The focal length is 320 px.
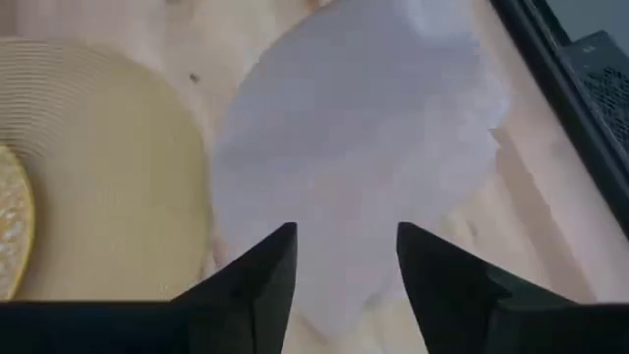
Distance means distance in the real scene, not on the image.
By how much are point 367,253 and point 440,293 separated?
19.4 cm

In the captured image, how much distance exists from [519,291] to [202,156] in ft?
0.89

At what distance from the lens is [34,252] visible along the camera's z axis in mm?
266

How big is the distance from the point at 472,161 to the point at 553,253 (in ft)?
0.33

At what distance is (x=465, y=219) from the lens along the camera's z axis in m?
0.27

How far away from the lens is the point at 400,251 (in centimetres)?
10.2

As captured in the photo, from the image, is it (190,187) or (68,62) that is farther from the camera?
(68,62)

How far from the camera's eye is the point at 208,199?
278 mm

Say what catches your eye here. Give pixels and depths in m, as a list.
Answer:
- mat [98, 168]: 0.285 m
- napkin [343, 147]: 0.289 m

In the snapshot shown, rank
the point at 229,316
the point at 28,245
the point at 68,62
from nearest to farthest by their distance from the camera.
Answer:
1. the point at 229,316
2. the point at 28,245
3. the point at 68,62

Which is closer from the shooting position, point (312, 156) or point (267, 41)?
point (312, 156)

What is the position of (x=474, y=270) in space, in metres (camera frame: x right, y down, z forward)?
(0.035, 0.020, 0.070)

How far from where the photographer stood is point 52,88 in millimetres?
306

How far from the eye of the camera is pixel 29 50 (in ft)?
1.04

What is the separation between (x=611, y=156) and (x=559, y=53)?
0.11 meters

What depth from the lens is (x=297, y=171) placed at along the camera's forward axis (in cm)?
28.4

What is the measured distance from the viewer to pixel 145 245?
0.879 feet

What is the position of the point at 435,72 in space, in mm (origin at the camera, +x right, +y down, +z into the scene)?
(117, -103, 308)
